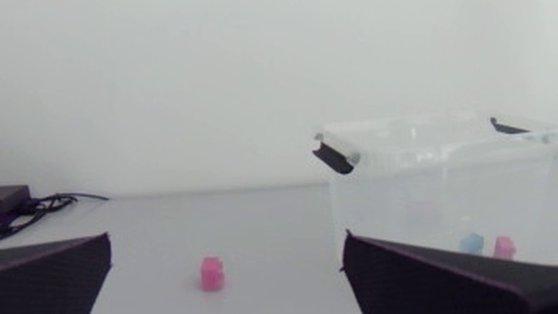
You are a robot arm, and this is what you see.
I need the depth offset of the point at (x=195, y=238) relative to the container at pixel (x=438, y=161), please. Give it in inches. approx. 10.6 inches
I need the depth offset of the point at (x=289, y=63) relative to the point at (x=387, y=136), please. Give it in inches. approx. 10.7 inches
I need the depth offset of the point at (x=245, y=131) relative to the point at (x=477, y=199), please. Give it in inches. approx. 17.3 inches
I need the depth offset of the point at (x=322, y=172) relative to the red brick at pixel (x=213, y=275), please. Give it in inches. approx. 15.8 inches
